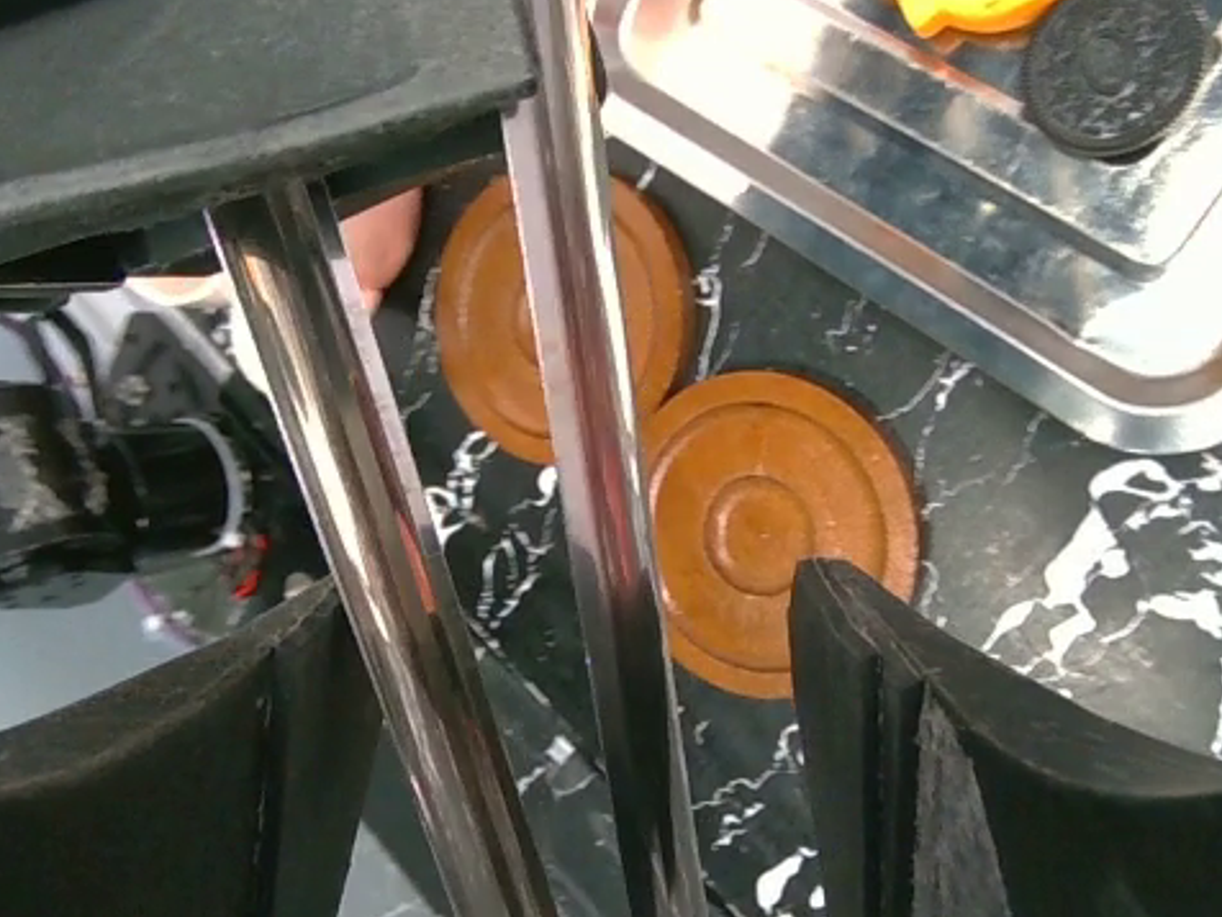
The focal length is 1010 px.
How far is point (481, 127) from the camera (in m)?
0.139
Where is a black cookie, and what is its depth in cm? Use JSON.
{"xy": [1118, 55], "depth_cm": 26.2}
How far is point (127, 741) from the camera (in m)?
0.077
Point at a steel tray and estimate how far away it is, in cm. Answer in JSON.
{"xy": [1156, 296], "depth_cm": 27.6}
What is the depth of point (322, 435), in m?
0.111
